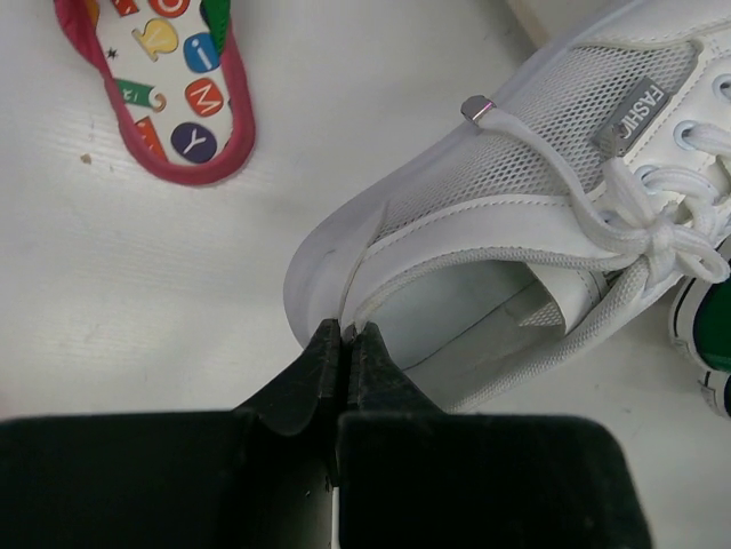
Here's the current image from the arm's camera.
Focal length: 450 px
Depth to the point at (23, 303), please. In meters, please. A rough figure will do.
It's roughly 0.31 meters from the lens.
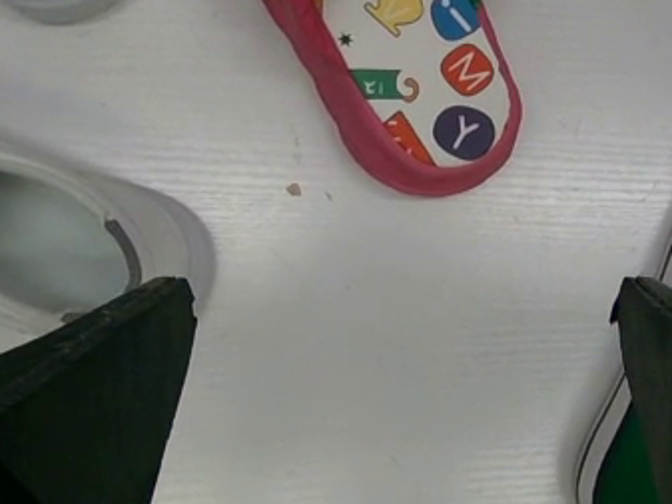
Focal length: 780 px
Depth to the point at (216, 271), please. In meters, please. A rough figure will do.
It's roughly 0.37 meters from the lens.
